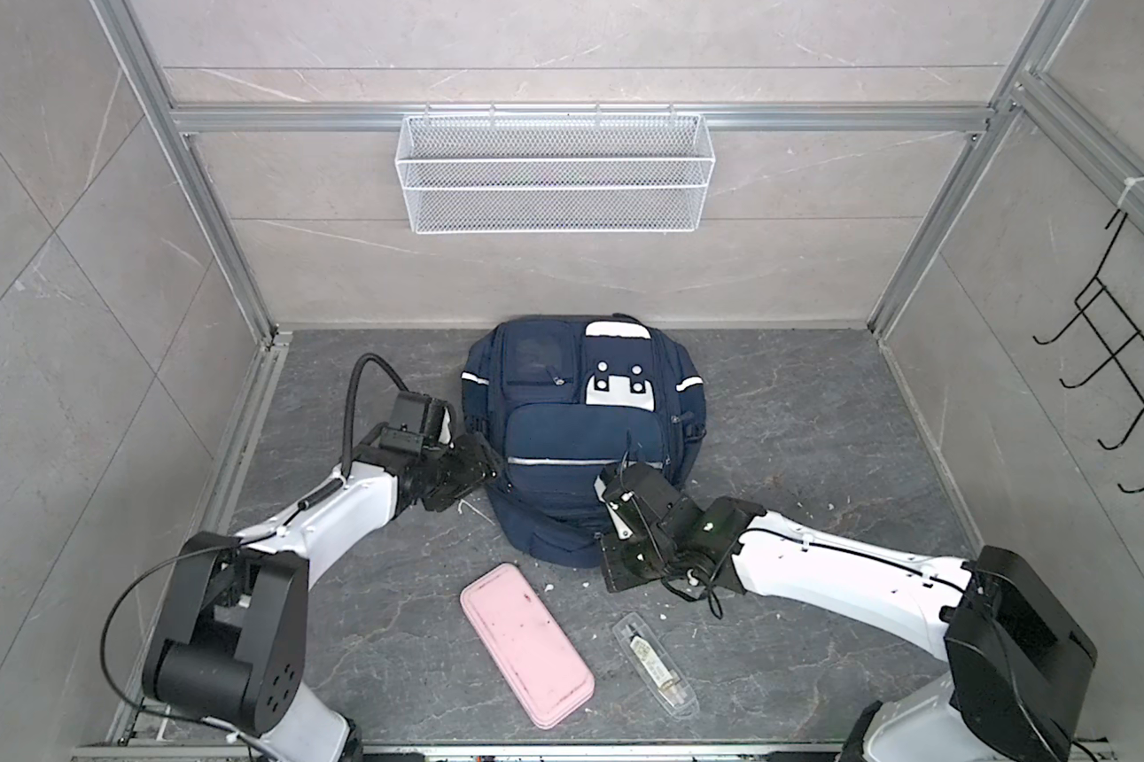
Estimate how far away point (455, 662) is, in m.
0.846
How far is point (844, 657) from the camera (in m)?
0.851
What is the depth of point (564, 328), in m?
1.112
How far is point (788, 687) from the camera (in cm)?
82.8
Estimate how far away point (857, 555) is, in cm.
52.1
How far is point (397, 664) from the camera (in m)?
0.844
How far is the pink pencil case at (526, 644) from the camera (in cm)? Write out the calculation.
True size ≈ 8.8 cm
Opposite edges: (496, 663), (555, 625)
Apparent size = √((555 - 496)² + (663 - 625)²) = 70 px
Focal length ≈ 650 px
Distance = focal length · true size / apparent size = 650 · 8.8 / 70 = 81.7 cm
